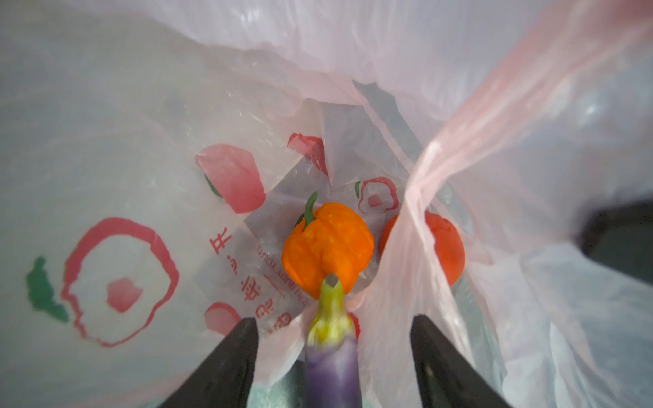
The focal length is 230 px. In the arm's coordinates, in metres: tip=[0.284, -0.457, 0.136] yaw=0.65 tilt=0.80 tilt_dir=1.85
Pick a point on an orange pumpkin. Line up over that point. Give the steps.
Orange pumpkin: pixel (328, 247)
Spot straight below the gripper: (281, 300)
Error right in the image ≈ 0.021 m
Error up in the image ≈ 0.037 m
Image right, in the arm's axes = (cos(yaw), sin(yaw)) = (cos(0.65), sin(0.65)) = (0.796, 0.605)
Image up, in the arm's axes = (-sin(yaw), cos(yaw)) = (-0.605, 0.796)
Move = error right · image right + error up · image up = 0.021 · (0.796, 0.605) + 0.037 · (-0.605, 0.796) = (-0.006, 0.042) m
Target = tip + move = (0.284, -0.457) + (-0.006, 0.042) = (0.278, -0.415) m
Distance to move = √((-0.006)² + 0.042²) = 0.042 m
Lined up before the move (within 0.02 m)? 0.042 ≥ 0.02, so no
